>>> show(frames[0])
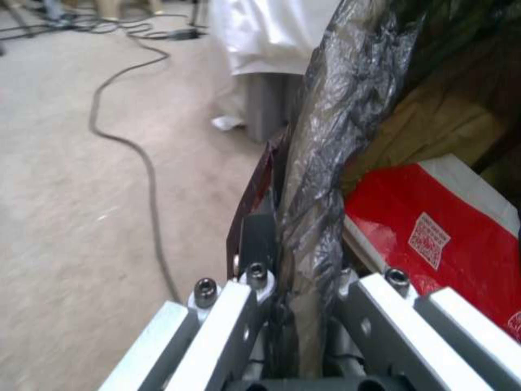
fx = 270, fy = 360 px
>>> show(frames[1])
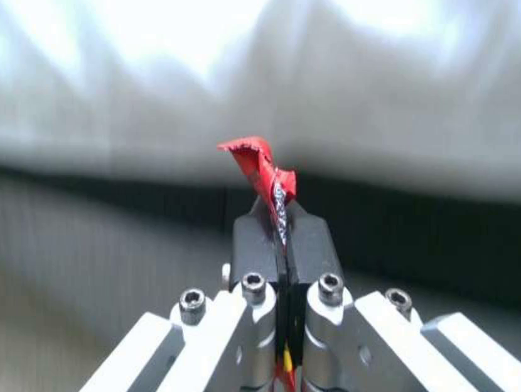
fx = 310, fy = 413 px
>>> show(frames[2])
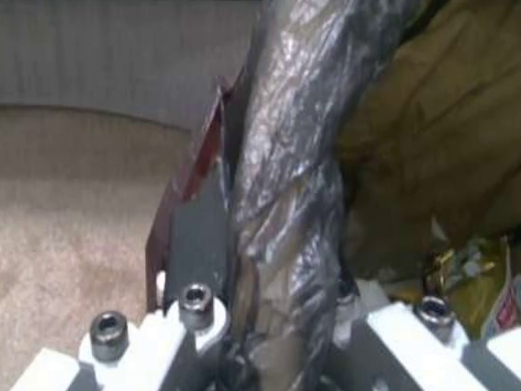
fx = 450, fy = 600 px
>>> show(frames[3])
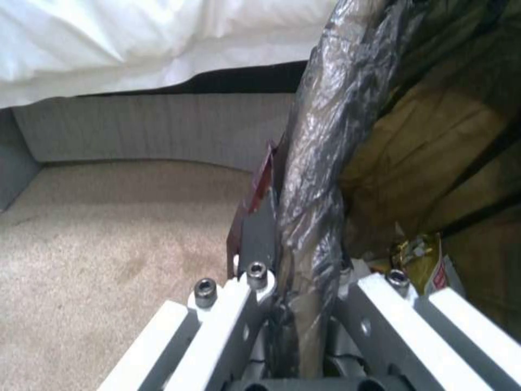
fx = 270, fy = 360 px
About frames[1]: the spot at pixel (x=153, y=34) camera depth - 232 mm.
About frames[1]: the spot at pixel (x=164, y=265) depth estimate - 350 mm.
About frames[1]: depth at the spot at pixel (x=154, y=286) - 365 mm.
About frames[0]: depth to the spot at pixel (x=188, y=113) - 900 mm.
